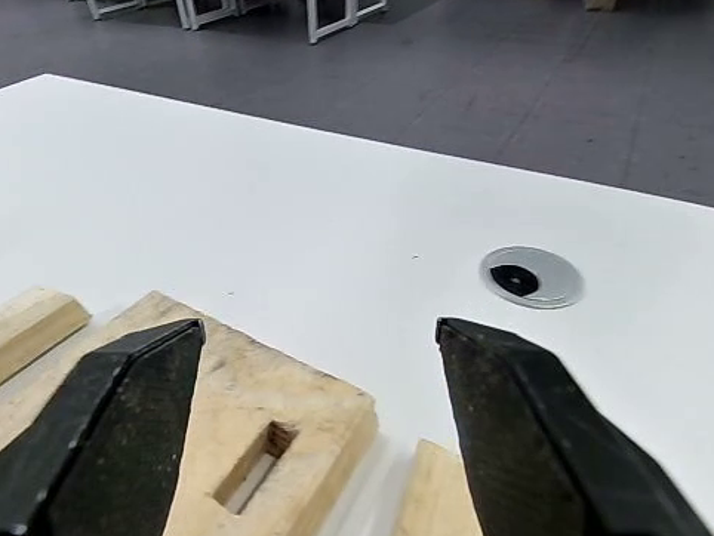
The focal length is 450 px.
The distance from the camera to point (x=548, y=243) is 315 mm.
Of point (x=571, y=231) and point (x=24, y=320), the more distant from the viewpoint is point (x=571, y=231).
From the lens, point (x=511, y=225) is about 333 mm away.
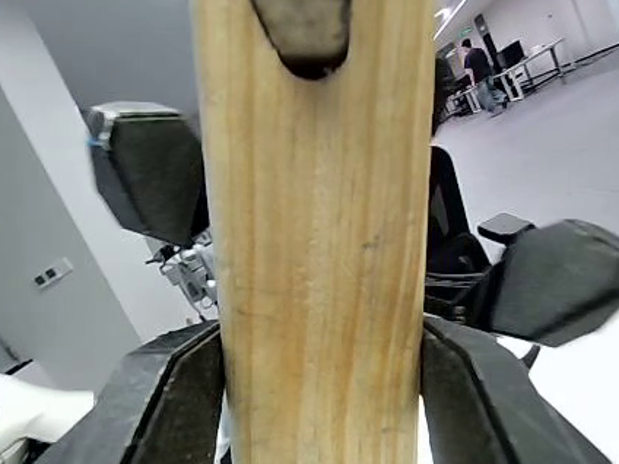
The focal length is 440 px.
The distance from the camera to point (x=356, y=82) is 73 mm.
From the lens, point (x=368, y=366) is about 84 mm away.
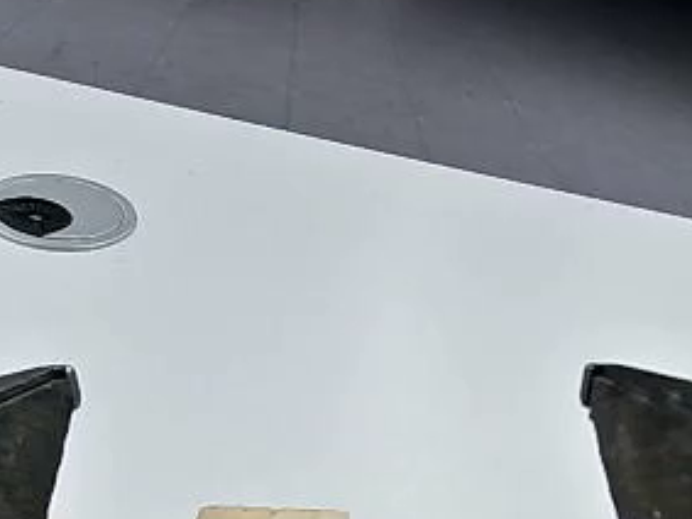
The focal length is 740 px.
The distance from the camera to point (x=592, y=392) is 103 mm.
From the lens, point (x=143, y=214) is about 315 mm away.
